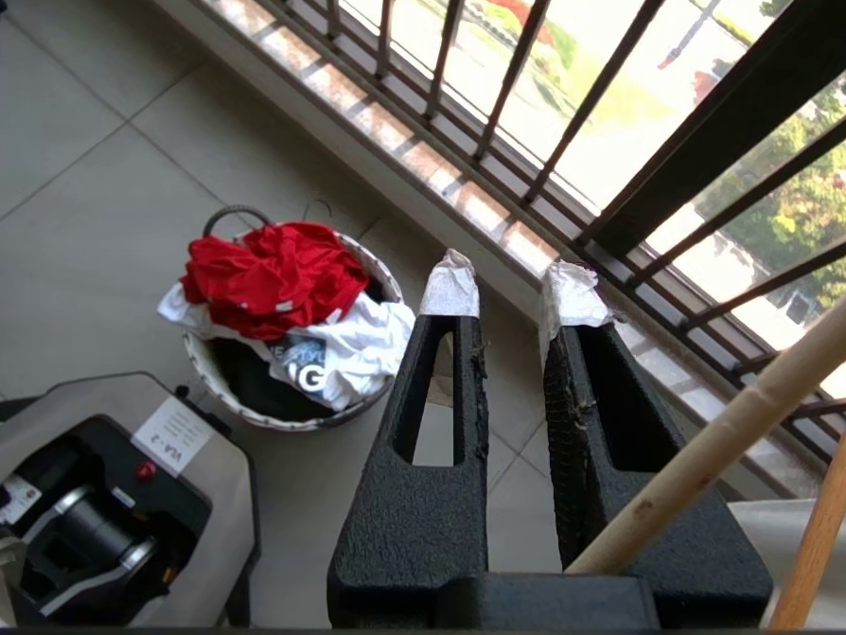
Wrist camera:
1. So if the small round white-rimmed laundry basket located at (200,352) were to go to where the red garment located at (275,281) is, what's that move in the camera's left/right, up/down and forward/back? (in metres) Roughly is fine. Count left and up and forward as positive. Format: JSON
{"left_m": -0.15, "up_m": 0.12, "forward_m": -0.07}
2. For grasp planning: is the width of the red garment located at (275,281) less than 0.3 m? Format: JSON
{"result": true}
